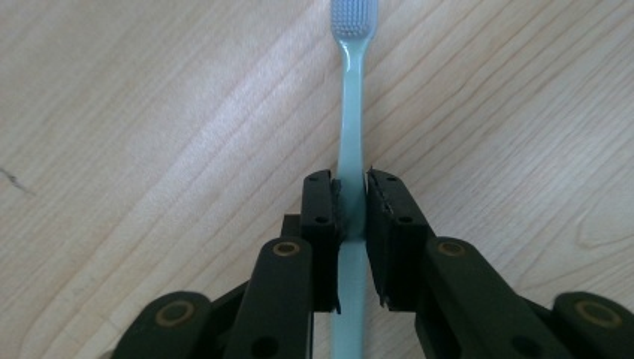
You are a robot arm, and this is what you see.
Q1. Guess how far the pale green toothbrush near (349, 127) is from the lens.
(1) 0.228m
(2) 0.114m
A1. 2

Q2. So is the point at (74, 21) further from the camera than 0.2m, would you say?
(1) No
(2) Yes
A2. 1

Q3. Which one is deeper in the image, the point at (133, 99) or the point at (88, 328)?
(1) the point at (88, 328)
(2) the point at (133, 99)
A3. 1

